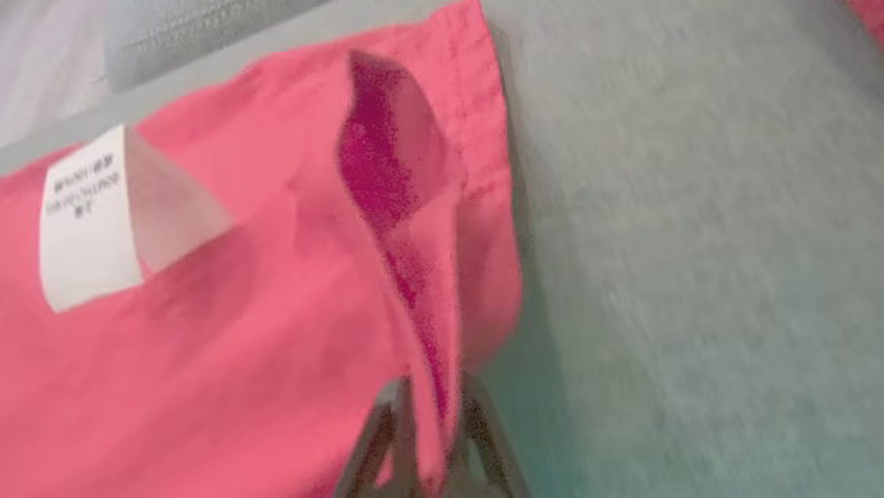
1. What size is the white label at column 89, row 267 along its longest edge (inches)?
1.2 in
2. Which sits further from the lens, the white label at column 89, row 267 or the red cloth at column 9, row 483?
The red cloth
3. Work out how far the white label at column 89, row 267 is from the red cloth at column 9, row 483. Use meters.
0.072 m
